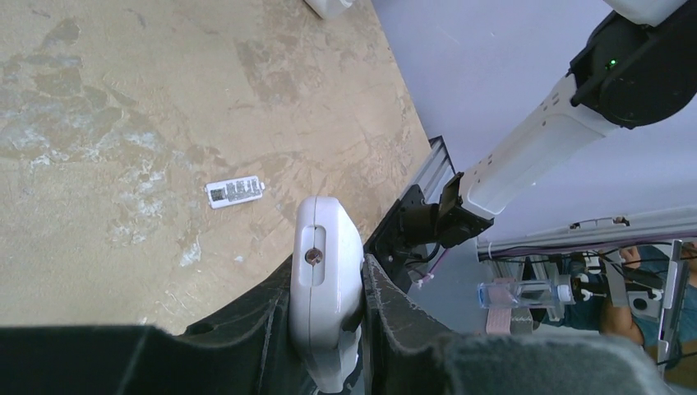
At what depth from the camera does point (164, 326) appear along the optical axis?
0.896 feet

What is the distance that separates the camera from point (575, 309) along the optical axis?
55.07 inches

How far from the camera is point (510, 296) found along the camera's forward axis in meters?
0.78

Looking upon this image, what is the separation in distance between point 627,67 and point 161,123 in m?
0.38

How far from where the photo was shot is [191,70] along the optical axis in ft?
1.10

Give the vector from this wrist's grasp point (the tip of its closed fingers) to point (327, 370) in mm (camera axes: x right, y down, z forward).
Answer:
(0, 27, -42)

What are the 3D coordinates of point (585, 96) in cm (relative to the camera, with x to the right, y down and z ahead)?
(20.4, -9.1, 30.8)

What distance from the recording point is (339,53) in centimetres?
54.4

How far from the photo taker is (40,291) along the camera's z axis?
0.22m

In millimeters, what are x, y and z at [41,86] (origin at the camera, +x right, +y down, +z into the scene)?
(-215, -78, 240)

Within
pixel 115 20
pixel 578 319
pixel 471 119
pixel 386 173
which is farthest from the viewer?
pixel 578 319

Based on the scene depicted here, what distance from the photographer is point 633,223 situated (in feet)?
2.31

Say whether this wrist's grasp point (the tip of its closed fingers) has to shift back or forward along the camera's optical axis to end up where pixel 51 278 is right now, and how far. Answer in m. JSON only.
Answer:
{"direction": "forward", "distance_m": 0.077}

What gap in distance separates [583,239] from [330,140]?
0.60m

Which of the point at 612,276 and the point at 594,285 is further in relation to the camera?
the point at 594,285

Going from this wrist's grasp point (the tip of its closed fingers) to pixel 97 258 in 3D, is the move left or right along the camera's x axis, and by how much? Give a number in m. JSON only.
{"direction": "left", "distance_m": 0.173}

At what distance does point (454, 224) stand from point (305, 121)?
0.25 m

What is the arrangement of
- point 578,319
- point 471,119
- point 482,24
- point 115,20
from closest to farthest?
point 115,20, point 482,24, point 471,119, point 578,319

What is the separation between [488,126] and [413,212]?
1.063 feet

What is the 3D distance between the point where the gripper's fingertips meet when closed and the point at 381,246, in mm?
382

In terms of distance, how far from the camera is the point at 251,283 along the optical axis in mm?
343

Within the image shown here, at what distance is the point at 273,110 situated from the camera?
40.9 centimetres

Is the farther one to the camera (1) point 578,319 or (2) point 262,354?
(1) point 578,319

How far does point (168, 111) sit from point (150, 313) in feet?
0.56

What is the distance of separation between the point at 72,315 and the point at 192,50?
0.25m

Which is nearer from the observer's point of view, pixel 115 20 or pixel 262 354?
pixel 262 354

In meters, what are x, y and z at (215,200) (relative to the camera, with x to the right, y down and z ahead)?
(-0.129, 0.000, 0.328)
